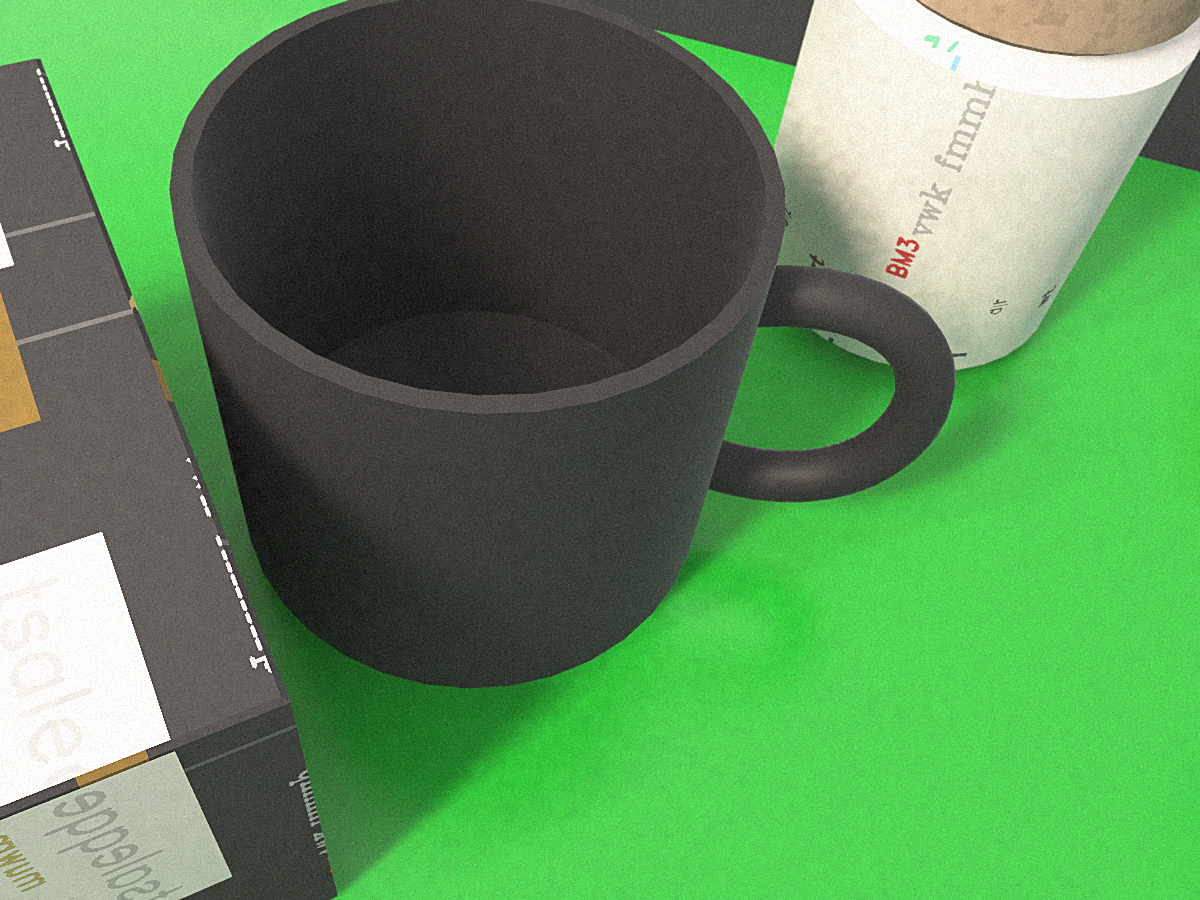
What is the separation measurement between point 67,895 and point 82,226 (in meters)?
0.092

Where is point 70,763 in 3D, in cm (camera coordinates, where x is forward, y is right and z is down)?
(13.8, -5.8, 3.4)

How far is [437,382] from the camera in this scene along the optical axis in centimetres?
26.8

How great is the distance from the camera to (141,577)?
0.498 ft

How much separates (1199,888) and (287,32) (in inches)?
8.46

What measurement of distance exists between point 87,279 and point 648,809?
5.01 inches

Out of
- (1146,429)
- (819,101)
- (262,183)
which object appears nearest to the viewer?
(262,183)

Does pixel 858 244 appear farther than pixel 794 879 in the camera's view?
Yes

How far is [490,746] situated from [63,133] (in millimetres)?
124

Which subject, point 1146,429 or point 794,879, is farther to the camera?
point 1146,429

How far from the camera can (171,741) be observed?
0.141m

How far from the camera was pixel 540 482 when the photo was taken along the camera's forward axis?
7.06 inches

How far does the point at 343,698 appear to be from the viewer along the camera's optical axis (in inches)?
9.03

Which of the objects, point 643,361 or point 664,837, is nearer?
point 664,837

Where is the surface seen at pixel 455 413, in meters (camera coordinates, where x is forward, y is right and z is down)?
(0.164, -0.019, -0.005)

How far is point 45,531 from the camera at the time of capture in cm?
15.4

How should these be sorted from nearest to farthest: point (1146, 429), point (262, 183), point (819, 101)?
1. point (262, 183)
2. point (819, 101)
3. point (1146, 429)

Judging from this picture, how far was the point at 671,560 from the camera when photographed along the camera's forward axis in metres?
0.233

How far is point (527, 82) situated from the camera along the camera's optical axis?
0.752 ft

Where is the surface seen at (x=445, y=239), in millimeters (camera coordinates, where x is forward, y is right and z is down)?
(261, -32, -43)

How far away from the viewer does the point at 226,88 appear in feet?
0.640

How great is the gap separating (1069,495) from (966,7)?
11.0 centimetres

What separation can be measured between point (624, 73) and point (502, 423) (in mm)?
84
